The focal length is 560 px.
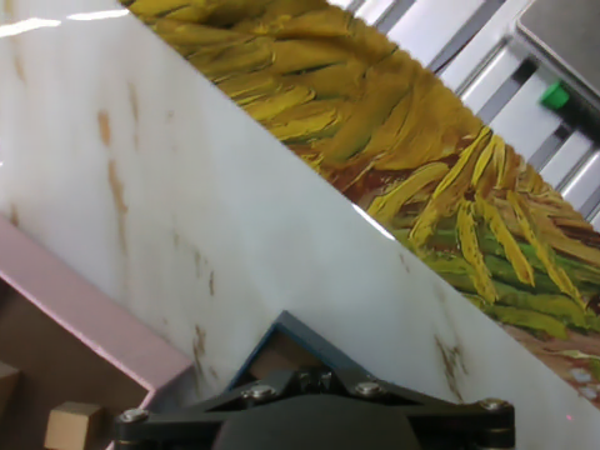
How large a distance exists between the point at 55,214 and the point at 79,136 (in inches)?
1.66

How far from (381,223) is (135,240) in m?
0.128

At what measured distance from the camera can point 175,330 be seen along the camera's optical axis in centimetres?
29.2

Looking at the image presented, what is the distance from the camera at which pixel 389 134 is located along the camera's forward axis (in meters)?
0.298

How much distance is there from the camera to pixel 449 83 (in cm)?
29.8

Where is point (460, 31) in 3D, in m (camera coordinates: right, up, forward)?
(0.087, 0.104, 0.301)

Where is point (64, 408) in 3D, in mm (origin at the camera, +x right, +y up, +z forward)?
(-114, -89, 282)

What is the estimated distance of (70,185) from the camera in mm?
300

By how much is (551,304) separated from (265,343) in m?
0.148

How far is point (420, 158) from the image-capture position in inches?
11.65

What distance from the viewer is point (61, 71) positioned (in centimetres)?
30.5

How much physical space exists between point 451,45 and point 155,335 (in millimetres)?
217

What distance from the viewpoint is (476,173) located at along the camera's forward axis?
29.4 cm

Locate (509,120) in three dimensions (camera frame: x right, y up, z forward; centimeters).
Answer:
(11.2, 5.6, 29.6)

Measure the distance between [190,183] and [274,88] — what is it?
0.067 meters

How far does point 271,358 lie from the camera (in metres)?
0.284

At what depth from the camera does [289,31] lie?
0.979 ft

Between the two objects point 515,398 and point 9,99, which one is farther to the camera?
point 9,99

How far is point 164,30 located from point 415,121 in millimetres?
142
